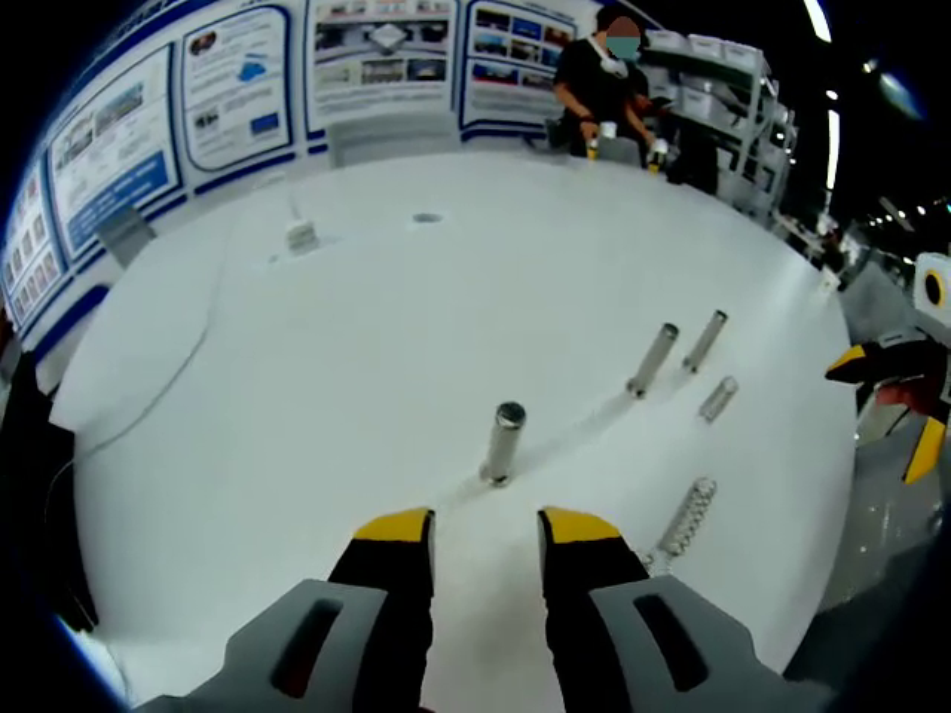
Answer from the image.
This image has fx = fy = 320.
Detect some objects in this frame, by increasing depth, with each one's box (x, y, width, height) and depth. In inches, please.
1. metal cylinder: [480, 403, 46, 84], 4.5 in
2. metal cylinder: [627, 324, 52, 74], 6.6 in
3. metal cylinder: [700, 376, 39, 47], 7.4 in
4. metal cylinder: [684, 310, 44, 63], 8.5 in

